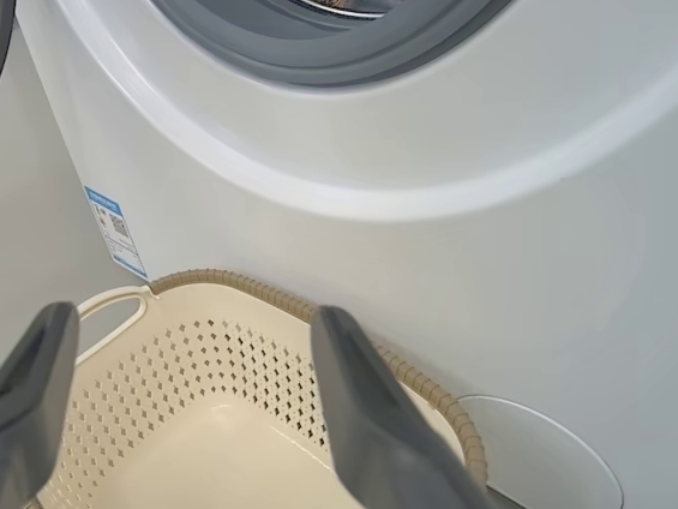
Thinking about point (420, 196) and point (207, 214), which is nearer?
point (420, 196)

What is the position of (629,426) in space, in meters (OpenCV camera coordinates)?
(0.136, 0.082, 0.330)

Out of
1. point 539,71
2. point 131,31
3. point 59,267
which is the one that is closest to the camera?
point 539,71

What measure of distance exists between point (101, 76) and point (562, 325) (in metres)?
0.35

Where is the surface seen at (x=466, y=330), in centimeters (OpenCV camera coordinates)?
(6.8, 4.2, 35.7)

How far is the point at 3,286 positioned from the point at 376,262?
515 mm

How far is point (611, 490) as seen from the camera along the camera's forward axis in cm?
36.5

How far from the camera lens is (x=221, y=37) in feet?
1.19

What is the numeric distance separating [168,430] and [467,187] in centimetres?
33.9

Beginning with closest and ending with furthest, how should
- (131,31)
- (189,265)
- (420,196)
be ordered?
(420,196) → (131,31) → (189,265)

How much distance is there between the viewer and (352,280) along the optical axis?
0.39 m

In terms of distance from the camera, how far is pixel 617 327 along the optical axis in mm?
297

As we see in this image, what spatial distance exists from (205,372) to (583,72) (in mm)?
373

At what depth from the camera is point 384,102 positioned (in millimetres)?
319

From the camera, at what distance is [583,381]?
12.93 inches

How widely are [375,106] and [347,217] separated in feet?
0.23

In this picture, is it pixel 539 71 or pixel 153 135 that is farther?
pixel 153 135

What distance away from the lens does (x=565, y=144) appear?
26.8 centimetres

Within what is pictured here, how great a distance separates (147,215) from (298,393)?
21.2 cm

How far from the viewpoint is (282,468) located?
48.9cm

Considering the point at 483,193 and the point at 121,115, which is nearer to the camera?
the point at 483,193

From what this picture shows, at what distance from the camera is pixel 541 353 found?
1.094 feet

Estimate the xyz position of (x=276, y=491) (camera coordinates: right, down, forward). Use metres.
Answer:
(-0.049, 0.188, 0.476)
